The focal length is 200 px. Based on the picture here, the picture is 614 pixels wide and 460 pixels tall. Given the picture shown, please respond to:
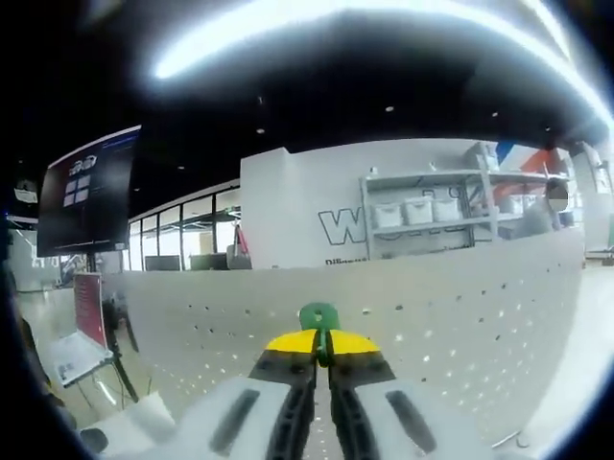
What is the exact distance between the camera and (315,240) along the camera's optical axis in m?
2.708

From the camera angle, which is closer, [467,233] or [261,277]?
[261,277]

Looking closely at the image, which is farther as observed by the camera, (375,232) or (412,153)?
(412,153)

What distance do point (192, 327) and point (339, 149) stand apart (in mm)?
2868

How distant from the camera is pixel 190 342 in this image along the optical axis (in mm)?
178

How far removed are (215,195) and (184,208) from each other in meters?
1.017

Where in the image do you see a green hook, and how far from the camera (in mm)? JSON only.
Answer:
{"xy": [318, 314], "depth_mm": 121}

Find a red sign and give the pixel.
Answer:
(88, 302)

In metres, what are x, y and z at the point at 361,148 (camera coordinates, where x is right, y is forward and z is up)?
(0.586, 2.612, 1.218)

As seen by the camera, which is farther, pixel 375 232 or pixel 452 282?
pixel 375 232

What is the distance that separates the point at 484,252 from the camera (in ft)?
0.409

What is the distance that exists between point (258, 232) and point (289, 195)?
64.1 centimetres

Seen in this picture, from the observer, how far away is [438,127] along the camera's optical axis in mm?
2267

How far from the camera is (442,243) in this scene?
2.291 m

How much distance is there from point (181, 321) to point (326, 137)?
9.572 feet

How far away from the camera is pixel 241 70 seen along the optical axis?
1.369 metres

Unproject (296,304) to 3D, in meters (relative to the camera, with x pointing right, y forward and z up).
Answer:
(-0.018, 0.153, -0.054)

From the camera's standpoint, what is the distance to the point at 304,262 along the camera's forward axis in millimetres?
2687

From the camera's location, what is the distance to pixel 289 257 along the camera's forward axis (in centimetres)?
260.6
